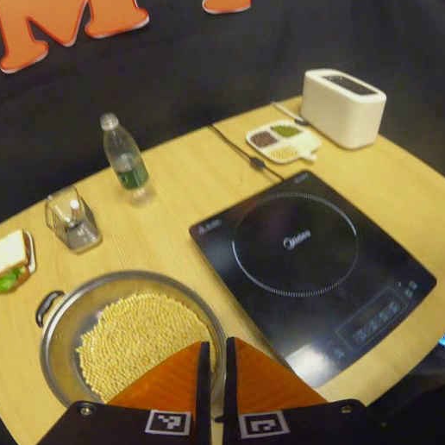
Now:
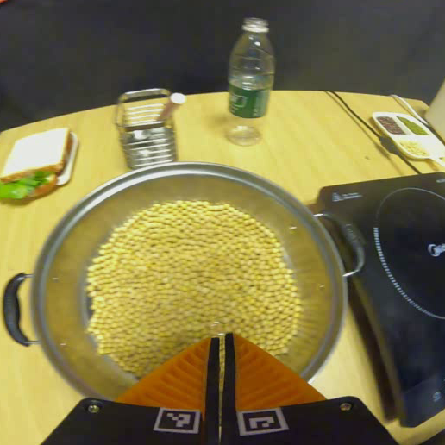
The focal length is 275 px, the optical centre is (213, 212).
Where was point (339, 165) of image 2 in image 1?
[218, 195]
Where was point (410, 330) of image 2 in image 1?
[281, 307]
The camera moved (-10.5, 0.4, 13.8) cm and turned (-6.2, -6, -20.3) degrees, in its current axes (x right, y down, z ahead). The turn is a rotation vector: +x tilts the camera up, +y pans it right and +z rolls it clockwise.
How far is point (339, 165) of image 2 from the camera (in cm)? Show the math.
In image 1: (218, 195)
Lens distortion: too large to triangulate
Depth by eye ≈ 37.8 cm
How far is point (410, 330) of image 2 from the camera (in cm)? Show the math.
In image 1: (281, 307)
Lens distortion: too large to triangulate
Depth by eye ≈ 17.8 cm
